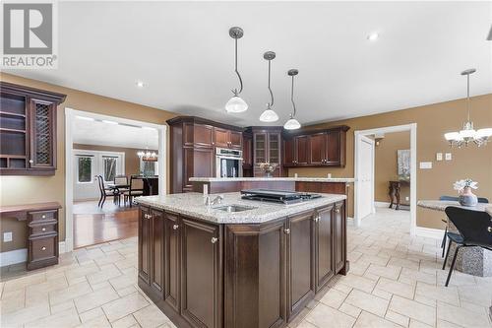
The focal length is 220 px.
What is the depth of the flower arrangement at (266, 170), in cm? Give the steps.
Endpoints: (257, 164), (278, 164)
Real size: about 39.8 cm
Size in pixels = 278 - 257 = 21 px
Depth = focal length * real size / size in pixels = 220 * 39.8 / 21 = 417.0 cm
